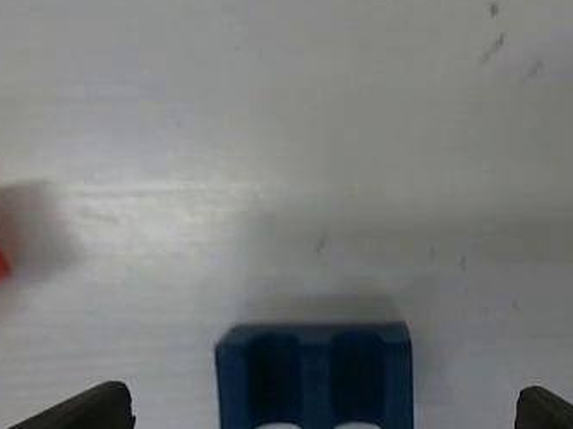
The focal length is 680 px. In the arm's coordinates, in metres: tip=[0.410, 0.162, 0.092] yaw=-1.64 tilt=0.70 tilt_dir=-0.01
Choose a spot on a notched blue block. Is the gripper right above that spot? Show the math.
Notched blue block: at (314, 376)
Going straight down, the gripper lands at: (337, 346)
Gap right in the image ≈ -0.006 m
Gap up in the image ≈ -0.008 m
Image right, in the arm's axes = (cos(yaw), sin(yaw)) = (cos(-1.64), sin(-1.64)) = (-0.069, -0.998)
Image up, in the arm's axes = (-sin(yaw), cos(yaw)) = (0.998, -0.069)
Move = gap right · image right + gap up · image up = -0.006 · (-0.069, -0.998) + (-0.008) · (0.998, -0.069) = (-0.008, 0.007) m
New position = tip + move = (0.410, 0.162) + (-0.008, 0.007) = (0.402, 0.169) m
Distance to move = √((-0.008)² + 0.007²) = 0.011 m
Lined up (within 0.02 m)? 0.011 < 0.02, so yes
